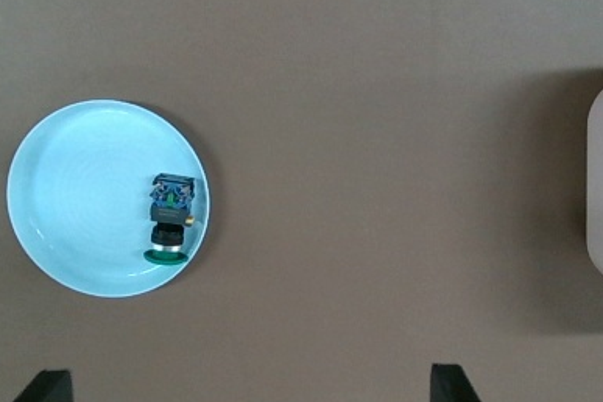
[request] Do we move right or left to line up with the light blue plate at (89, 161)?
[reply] left
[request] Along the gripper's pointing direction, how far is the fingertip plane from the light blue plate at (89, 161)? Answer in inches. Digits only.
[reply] 15.5
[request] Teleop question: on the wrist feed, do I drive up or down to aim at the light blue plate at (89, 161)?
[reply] up
